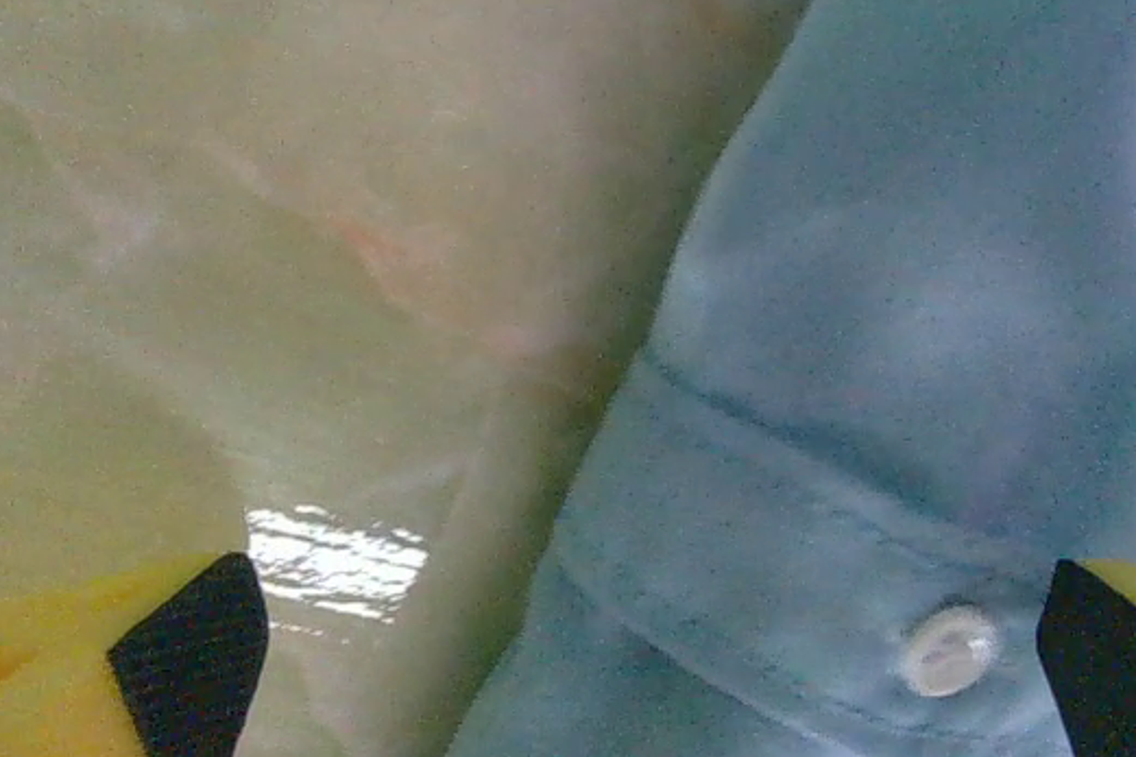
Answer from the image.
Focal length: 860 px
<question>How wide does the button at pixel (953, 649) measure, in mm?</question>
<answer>13</answer>
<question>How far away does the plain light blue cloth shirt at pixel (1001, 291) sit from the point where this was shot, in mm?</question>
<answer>111</answer>
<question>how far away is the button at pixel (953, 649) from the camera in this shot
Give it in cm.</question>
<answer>11.0</answer>
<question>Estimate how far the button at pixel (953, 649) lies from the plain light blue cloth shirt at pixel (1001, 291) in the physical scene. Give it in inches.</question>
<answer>1.8</answer>
